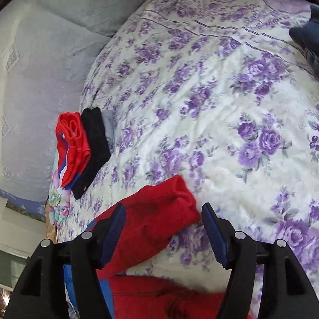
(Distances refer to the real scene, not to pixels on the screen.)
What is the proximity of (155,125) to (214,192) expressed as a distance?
0.502 ft

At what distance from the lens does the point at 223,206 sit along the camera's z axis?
111mm

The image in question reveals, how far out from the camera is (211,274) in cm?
9.2

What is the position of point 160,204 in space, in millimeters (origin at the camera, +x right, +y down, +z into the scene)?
(1, 42, 137)

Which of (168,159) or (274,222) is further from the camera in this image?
(168,159)

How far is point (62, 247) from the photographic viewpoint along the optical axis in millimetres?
63

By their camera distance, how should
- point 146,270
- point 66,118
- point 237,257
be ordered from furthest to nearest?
point 66,118, point 146,270, point 237,257

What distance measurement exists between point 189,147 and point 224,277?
13.6cm

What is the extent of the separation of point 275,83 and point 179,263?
0.648 ft

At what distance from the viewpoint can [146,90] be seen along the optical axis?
335mm

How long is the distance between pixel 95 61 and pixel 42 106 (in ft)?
1.260

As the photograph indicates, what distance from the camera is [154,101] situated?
0.906ft

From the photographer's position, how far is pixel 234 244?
0.211 feet

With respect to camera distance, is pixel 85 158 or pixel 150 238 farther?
pixel 85 158

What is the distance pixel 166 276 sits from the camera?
0.413 feet

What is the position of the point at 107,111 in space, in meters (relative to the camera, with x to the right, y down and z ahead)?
(-0.174, -0.162, 0.473)

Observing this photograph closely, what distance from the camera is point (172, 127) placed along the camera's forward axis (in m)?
0.203

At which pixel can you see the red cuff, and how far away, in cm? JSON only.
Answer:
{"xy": [163, 208], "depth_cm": 13.6}
